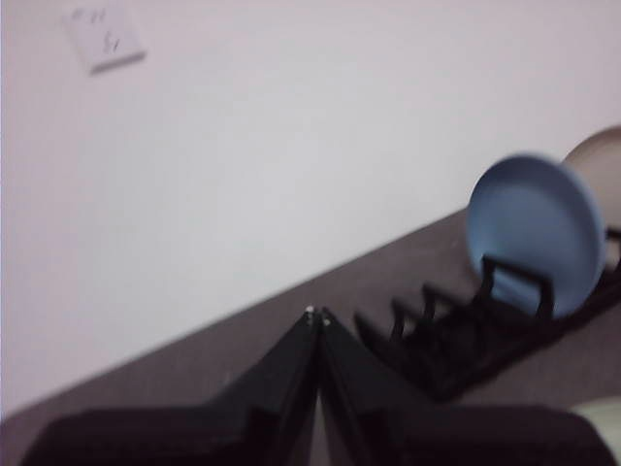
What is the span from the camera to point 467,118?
0.928m

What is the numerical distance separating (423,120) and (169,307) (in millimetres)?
607

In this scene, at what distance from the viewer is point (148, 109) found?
0.708 m

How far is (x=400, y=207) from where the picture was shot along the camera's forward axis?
92.1 centimetres

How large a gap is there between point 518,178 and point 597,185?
0.525ft

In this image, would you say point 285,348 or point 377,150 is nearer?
point 285,348

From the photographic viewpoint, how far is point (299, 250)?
0.858 metres

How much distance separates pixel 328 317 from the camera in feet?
0.408

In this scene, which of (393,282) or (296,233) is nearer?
(393,282)

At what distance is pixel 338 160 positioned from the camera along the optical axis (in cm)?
84.5

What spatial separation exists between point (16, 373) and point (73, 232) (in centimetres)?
24.9

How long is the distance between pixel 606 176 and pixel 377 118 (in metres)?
0.398

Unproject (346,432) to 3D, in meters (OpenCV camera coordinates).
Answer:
(0.005, 0.037, 0.083)

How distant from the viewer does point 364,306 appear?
705mm

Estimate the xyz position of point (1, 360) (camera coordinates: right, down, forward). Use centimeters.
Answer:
(-50.4, 20.3, 70.3)

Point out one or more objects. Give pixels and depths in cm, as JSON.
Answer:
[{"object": "blue plate", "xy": [534, 232], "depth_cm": 54.9}]

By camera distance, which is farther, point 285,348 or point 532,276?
point 532,276

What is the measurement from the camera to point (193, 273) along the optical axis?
79.0 centimetres
